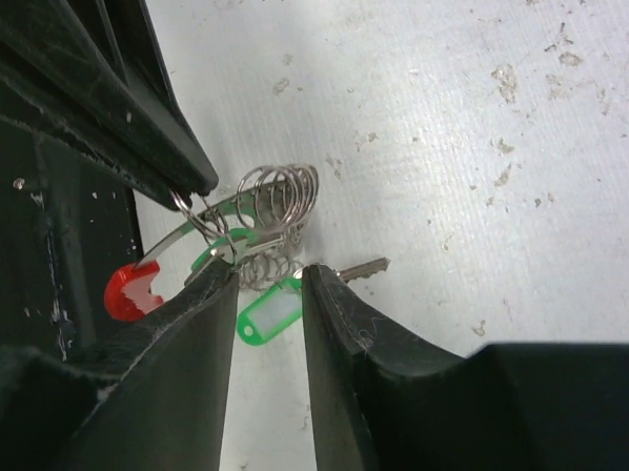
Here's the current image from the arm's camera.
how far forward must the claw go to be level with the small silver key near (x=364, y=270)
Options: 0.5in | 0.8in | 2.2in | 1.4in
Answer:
2.2in
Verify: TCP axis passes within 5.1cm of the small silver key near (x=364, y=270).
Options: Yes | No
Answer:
No
